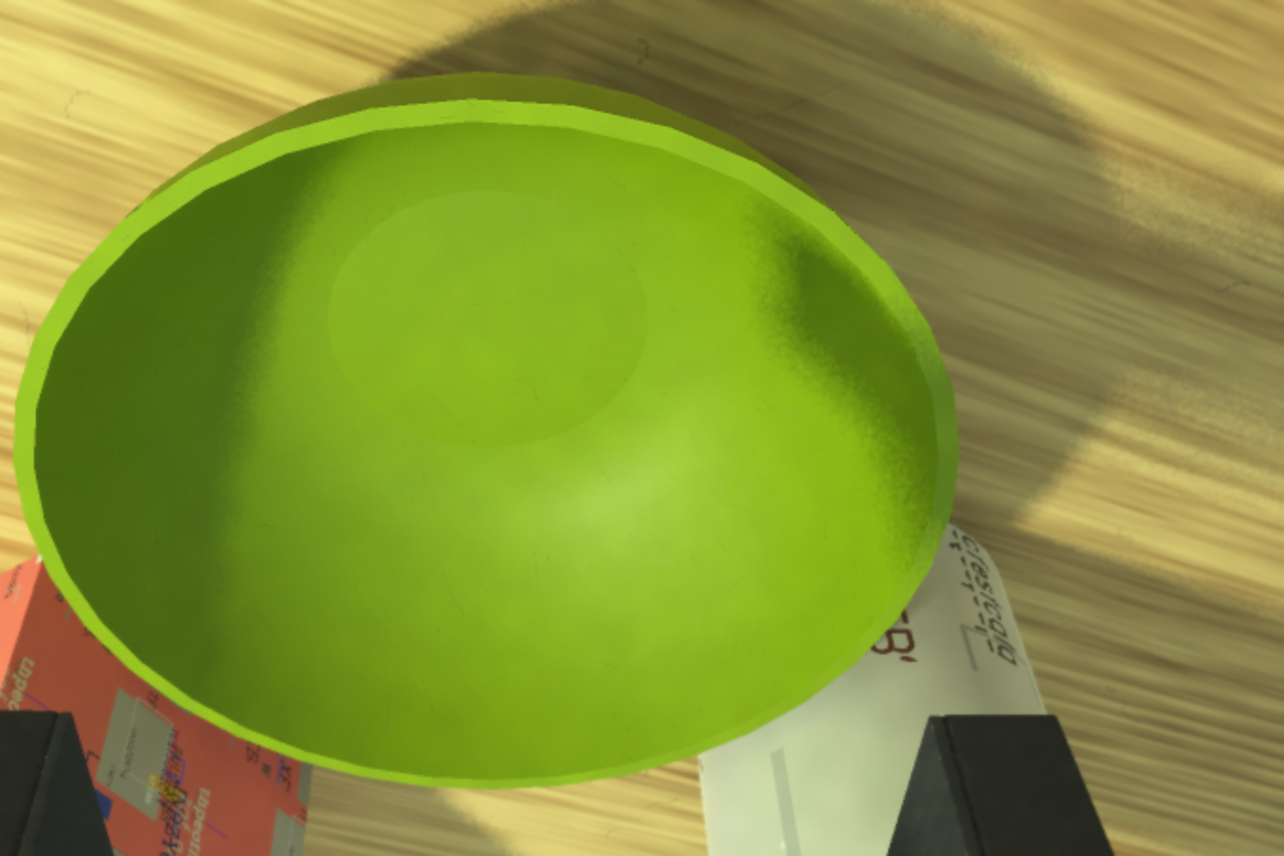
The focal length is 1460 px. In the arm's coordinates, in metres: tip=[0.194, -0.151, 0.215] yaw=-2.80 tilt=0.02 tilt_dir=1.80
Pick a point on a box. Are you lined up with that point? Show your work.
Box: pixel (140, 749)
Going straight down, the gripper lands at: (502, 116)
Offset right in the image ≈ -0.074 m
Offset up in the image ≈ -0.137 m
Image right, in the arm's axes = (cos(yaw), sin(yaw)) = (cos(-2.80), sin(-2.80)) = (-0.942, -0.335)
Image up, in the arm's axes = (-sin(yaw), cos(yaw)) = (0.335, -0.942)
Move = offset right × image right + offset up × image up = -0.074 × (-0.942, -0.335) + (-0.137) × (0.335, -0.942) = (0.024, 0.154) m
Target = tip + move = (0.194, -0.151) + (0.024, 0.154) = (0.218, 0.003) m
Length of the move = √(0.024² + 0.154²) = 0.156 m
Lined up (within 0.02 m)? 0.156 ≥ 0.02, so no
